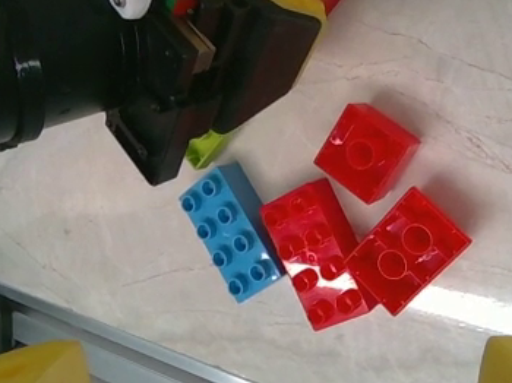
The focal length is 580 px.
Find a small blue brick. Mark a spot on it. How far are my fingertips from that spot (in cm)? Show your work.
Where the fingertips would meet: pixel (281, 367), depth ≈ 9.3 cm
Small blue brick: pixel (223, 203), depth ≈ 28.7 cm
Forward = object depth - fingertip depth = 28.7 - 9.3 = 19.4 cm
Right of the fingertips ≈ -2.6 cm
Down from the fingertips ≈ -0.9 cm
Total distance = sqrt(forward^2 + right^2 + down^2) = sqrt(19.4^2 + (-2.6)^2 + (-0.9)^2) = 19.6 cm
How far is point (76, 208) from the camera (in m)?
0.37
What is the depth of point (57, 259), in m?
0.39
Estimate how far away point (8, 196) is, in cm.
40.7
